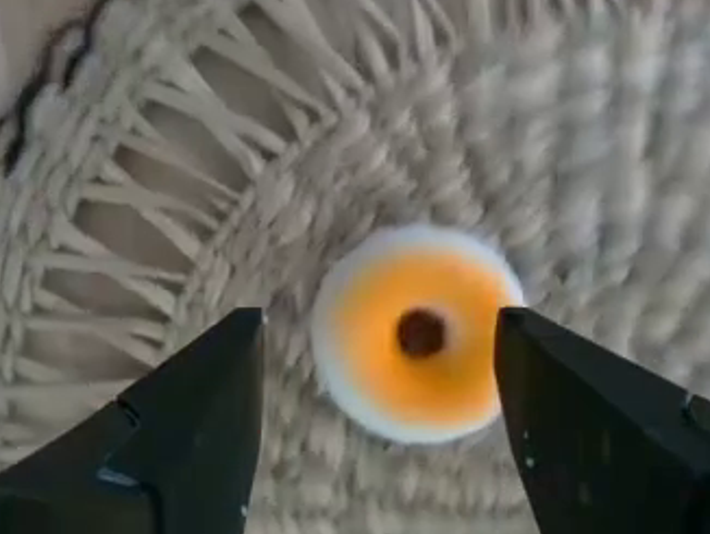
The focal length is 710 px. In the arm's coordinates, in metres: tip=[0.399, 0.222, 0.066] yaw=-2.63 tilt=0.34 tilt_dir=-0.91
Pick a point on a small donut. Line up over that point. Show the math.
Small donut: pixel (414, 293)
Spot straight below the gripper: (387, 303)
Offset right in the image ≈ 0.006 m
Offset up in the image ≈ 0.002 m
Image right, in the arm's axes = (cos(yaw), sin(yaw)) = (cos(-2.63), sin(-2.63)) = (-0.872, -0.490)
Image up, in the arm's axes = (-sin(yaw), cos(yaw)) = (0.490, -0.872)
Move = offset right × image right + offset up × image up = 0.006 × (-0.872, -0.490) + 0.002 × (0.490, -0.872) = (-0.004, -0.005) m
Target = tip + move = (0.399, 0.222) + (-0.004, -0.005) = (0.395, 0.217) m
Distance to move = √((-0.004)² + (-0.005)²) = 0.006 m
Already lined up (within 0.02 m)? 0.006 < 0.02, so yes
